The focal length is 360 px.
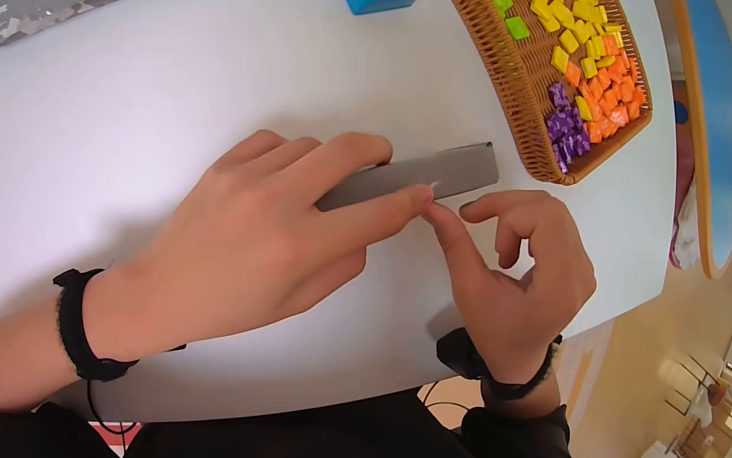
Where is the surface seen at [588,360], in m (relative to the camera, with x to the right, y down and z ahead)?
(1.384, 0.734, 1.753)

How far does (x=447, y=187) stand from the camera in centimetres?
20.0

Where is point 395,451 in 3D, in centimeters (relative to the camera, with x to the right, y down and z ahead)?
(3.6, 20.0, 28.4)

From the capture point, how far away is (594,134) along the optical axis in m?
0.32

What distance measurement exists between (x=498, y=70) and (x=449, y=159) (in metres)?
0.15

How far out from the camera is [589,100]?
318mm

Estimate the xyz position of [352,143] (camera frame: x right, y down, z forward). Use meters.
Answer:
(-0.006, -0.040, 0.165)

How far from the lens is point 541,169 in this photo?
0.30m

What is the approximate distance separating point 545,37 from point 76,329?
1.502 ft

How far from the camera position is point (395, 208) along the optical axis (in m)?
0.16

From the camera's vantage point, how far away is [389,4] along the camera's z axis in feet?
0.79

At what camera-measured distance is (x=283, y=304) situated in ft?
0.55

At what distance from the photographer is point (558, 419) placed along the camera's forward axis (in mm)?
333

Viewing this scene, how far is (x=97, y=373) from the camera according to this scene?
15.9 cm
